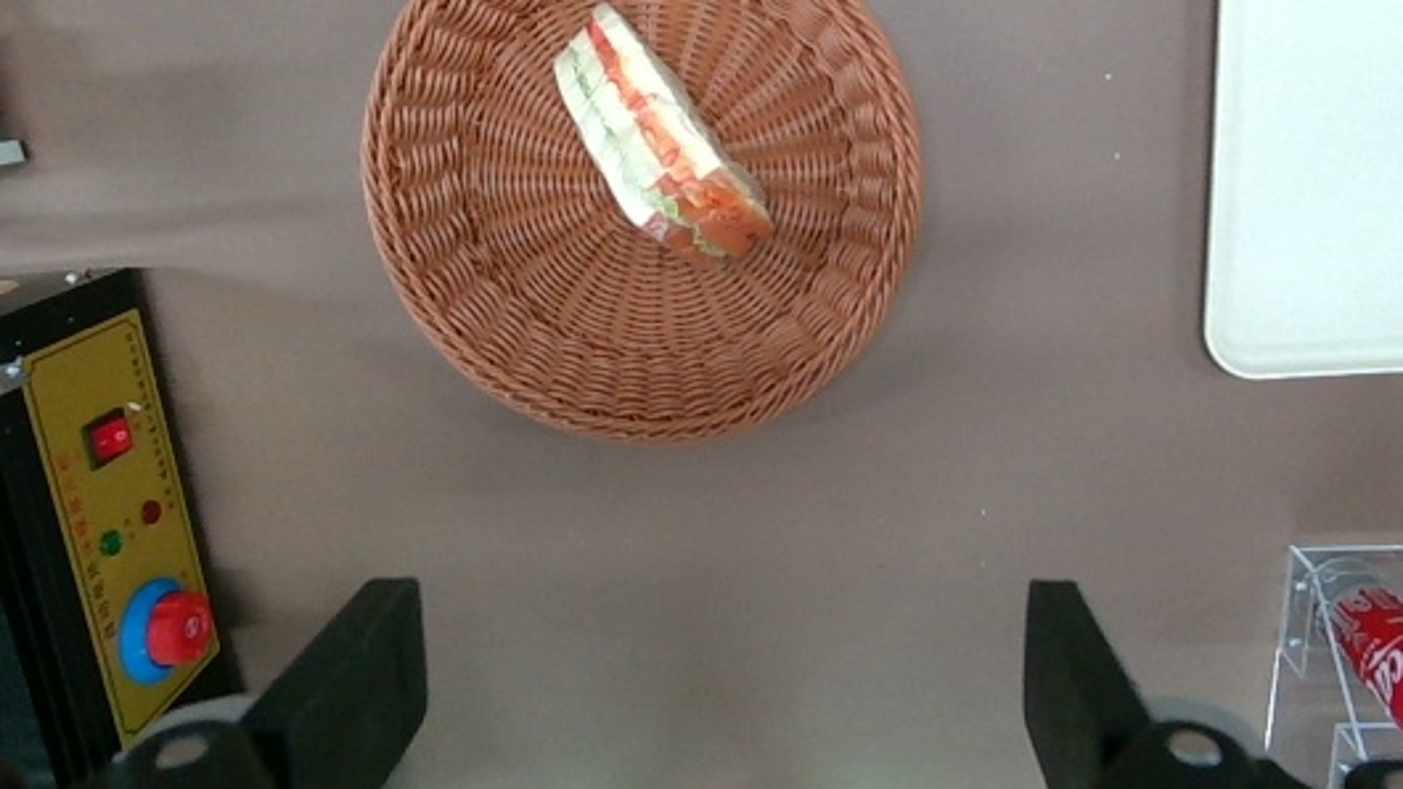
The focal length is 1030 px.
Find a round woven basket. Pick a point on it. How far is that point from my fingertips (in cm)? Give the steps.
Where the fingertips would meet: at (733, 596), depth: about 16.3 cm
Round woven basket: at (586, 326), depth: about 60.2 cm
Forward = object depth - fingertip depth = 60.2 - 16.3 = 43.9 cm
Right of the fingertips: about -11.8 cm
Down from the fingertips: about -1.8 cm
Total distance = sqrt(forward^2 + right^2 + down^2) = sqrt(43.9^2 + (-11.8)^2 + (-1.8)^2) = 45.5 cm
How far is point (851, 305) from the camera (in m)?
0.562
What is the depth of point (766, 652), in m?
0.669
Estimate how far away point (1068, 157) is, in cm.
58.8
